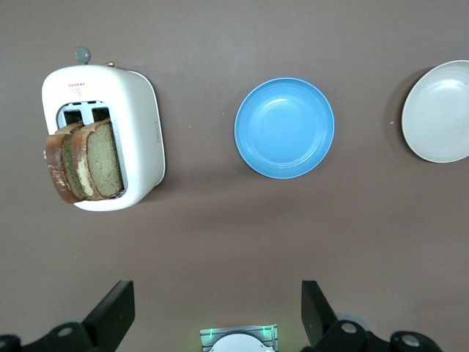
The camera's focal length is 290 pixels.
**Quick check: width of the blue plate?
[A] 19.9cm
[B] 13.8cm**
A

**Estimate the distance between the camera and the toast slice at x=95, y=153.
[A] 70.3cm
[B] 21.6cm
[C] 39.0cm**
C

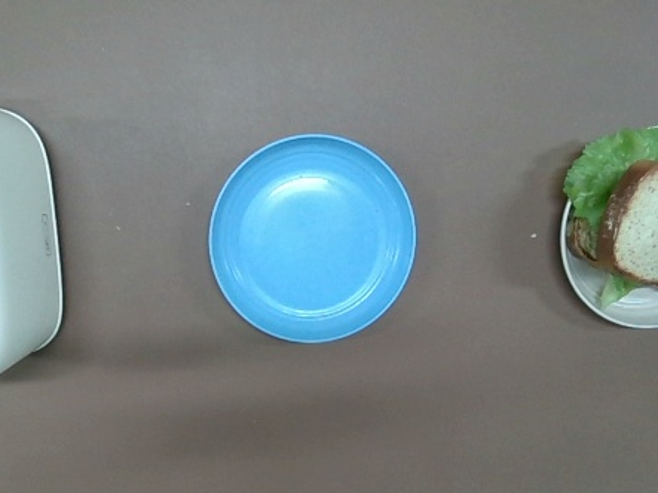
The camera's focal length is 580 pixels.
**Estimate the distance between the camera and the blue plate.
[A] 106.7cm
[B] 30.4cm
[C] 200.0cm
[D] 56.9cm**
D

